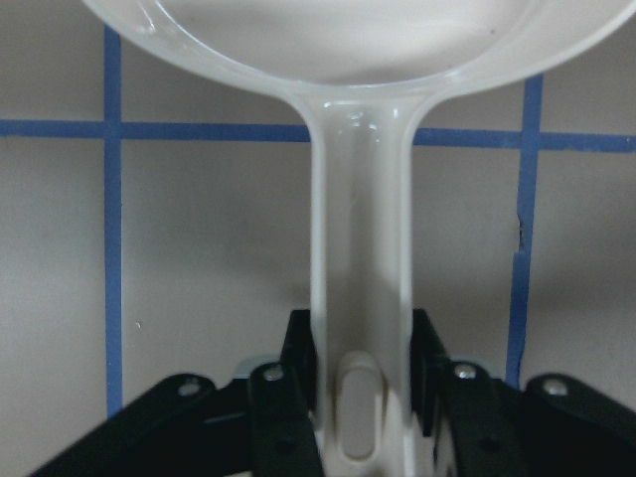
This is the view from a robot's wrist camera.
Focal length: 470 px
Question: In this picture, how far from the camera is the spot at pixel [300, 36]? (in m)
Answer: Around 0.189 metres.

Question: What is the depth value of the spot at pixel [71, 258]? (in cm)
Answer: 27.3 centimetres.

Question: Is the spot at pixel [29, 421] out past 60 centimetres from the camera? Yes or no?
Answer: No

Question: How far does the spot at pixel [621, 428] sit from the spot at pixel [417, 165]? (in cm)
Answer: 19.0 centimetres or so.

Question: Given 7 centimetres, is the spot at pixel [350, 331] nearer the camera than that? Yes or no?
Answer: No

